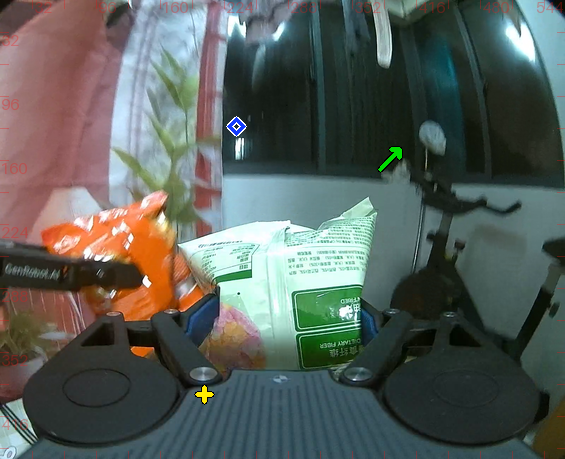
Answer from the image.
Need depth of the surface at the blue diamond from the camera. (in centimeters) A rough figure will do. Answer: That's 124 centimetres.
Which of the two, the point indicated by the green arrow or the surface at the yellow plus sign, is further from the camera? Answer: The point indicated by the green arrow is more distant.
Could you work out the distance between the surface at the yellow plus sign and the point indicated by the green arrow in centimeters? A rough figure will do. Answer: Roughly 173 centimetres.
